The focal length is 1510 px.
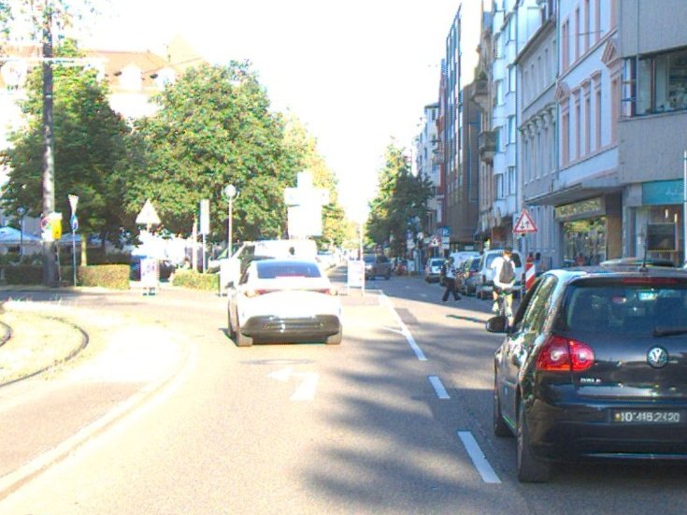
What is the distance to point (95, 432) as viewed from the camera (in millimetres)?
12982

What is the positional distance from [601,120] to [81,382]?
131ft

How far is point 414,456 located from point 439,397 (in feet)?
14.9

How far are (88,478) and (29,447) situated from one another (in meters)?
1.46

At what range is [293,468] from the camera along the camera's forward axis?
11.1 meters

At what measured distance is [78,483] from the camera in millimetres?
10407

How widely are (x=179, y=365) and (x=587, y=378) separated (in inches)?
472

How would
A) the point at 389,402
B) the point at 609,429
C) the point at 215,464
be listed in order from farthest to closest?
the point at 389,402, the point at 215,464, the point at 609,429

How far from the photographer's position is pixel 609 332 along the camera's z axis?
31.7 feet

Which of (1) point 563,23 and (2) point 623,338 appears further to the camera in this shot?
(1) point 563,23

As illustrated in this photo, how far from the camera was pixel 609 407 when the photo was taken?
31.4 feet

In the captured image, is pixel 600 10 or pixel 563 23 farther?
pixel 563 23

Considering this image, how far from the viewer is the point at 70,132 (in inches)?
3050

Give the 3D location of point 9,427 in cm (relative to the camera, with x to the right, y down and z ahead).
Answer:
(-292, 142, 1326)

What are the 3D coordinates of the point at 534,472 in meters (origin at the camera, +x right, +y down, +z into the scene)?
(1.27, 1.36, 10.04)

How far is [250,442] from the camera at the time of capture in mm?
12666

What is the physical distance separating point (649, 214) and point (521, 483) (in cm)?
4015

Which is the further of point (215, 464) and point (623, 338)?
point (215, 464)

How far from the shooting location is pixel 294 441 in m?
12.7

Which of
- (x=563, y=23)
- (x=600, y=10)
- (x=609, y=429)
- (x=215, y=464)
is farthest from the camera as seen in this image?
(x=563, y=23)

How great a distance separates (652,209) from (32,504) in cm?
4182

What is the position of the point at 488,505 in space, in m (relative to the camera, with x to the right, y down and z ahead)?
(0.92, 1.49, 9.51)

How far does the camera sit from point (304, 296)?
25.2m
